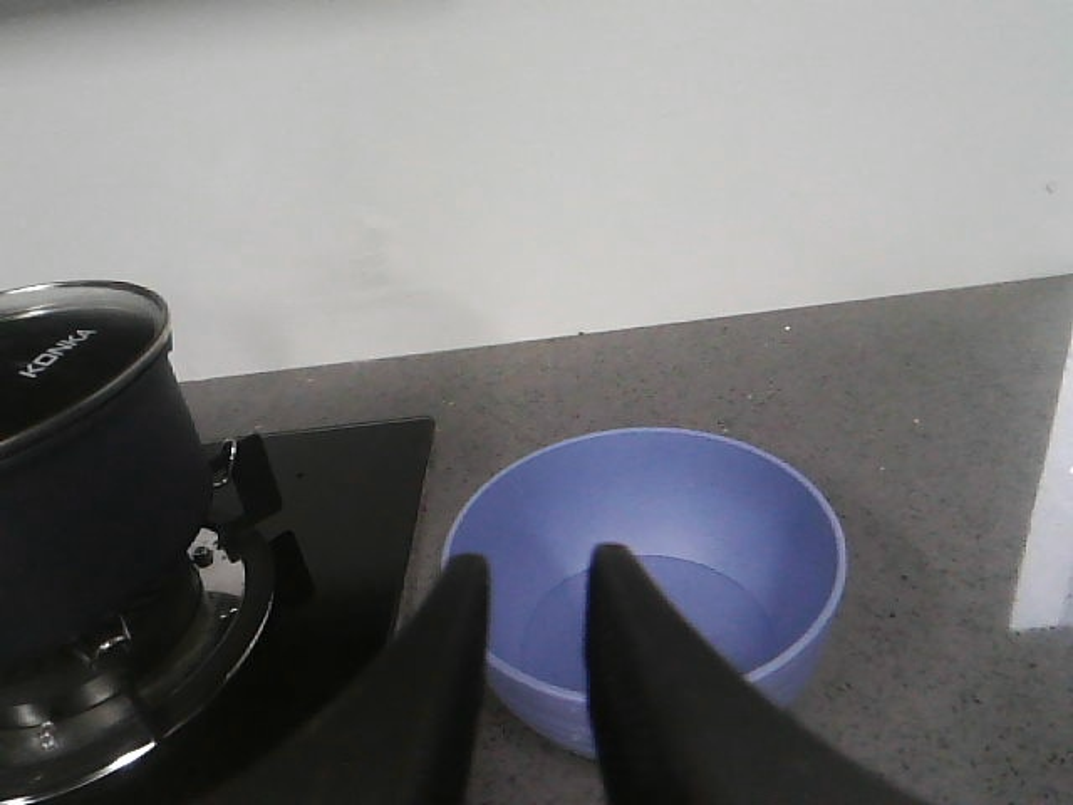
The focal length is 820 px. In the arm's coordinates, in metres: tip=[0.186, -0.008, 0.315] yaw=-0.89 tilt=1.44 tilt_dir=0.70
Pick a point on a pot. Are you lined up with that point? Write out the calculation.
Pot: at (84, 455)
Going straight down, the gripper lands at: (554, 638)
Gap right in the picture ≈ -0.171 m
Gap up in the picture ≈ 0.160 m
Picture right, in the arm's axes = (cos(yaw), sin(yaw)) = (cos(-0.89), sin(-0.89)) = (0.629, -0.777)
Picture up, in the arm's axes = (-sin(yaw), cos(yaw)) = (0.777, 0.629)
Move = gap right * picture right + gap up * picture up = -0.171 * (0.629, -0.777) + 0.160 * (0.777, 0.629) = (0.017, 0.234) m
Goal = tip + move = (0.186, -0.008) + (0.017, 0.234) = (0.203, 0.226) m
Distance to move = sqrt(0.017^2 + 0.234^2) = 0.235 m
Lined up (within 0.02 m)? 0.235 >= 0.02, so no
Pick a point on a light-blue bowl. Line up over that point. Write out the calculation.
Light-blue bowl: at (671, 537)
Going straight down, the gripper lands at: (554, 638)
Gap right in the picture ≈ 0.035 m
Gap up in the picture ≈ 0.213 m
Picture right, in the arm's axes = (cos(yaw), sin(yaw)) = (cos(-0.89), sin(-0.89)) = (0.629, -0.777)
Picture up, in the arm's axes = (-sin(yaw), cos(yaw)) = (0.777, 0.629)
Move = gap right * picture right + gap up * picture up = 0.035 * (0.629, -0.777) + 0.213 * (0.777, 0.629) = (0.188, 0.107) m
Goal = tip + move = (0.186, -0.008) + (0.188, 0.107) = (0.374, 0.099) m
Distance to move = sqrt(0.188^2 + 0.107^2) = 0.216 m
Lined up before moving (within 0.02 m)? 0.216 >= 0.02, so no
